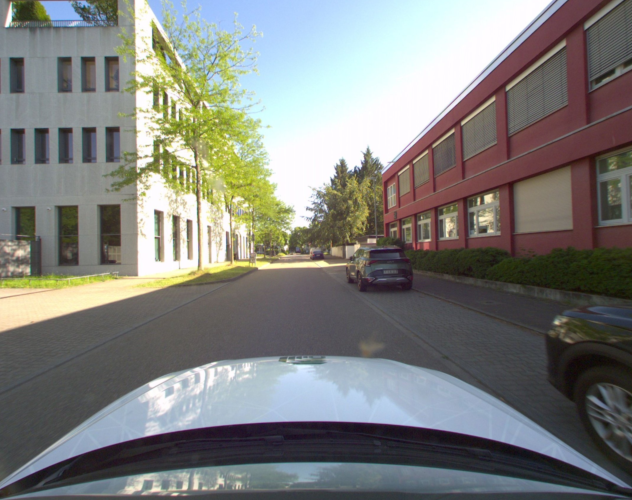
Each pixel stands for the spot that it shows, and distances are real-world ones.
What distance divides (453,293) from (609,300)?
6.60 metres

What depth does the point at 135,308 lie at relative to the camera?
7.77m

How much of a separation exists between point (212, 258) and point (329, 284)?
24021mm

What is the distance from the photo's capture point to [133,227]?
17.5 metres

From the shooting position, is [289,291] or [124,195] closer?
[289,291]

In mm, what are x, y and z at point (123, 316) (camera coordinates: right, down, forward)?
(-4661, 1597, 6673)

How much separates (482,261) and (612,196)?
11.9ft

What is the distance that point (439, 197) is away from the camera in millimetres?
16497

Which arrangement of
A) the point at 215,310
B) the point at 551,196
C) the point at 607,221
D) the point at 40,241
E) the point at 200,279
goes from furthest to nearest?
the point at 40,241 → the point at 200,279 → the point at 551,196 → the point at 607,221 → the point at 215,310

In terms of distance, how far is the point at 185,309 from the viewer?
24.9 feet

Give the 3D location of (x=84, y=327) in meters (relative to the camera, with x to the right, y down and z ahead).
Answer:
(-4.91, 1.61, 5.80)

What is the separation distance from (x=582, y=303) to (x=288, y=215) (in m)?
56.8

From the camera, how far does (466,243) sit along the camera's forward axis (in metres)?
14.4

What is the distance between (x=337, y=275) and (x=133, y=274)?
12.8 m

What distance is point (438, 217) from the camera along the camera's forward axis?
1743cm

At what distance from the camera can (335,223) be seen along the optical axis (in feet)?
131

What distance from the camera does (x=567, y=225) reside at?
30.6ft

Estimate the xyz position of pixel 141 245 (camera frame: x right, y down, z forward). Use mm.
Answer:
(-11355, -256, 17922)

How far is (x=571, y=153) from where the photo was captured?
8732 mm

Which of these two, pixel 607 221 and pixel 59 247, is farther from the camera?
pixel 59 247

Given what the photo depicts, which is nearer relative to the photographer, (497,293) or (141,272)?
(497,293)

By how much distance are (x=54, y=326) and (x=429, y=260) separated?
46.5 ft

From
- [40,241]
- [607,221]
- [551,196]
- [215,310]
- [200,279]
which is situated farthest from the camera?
[40,241]
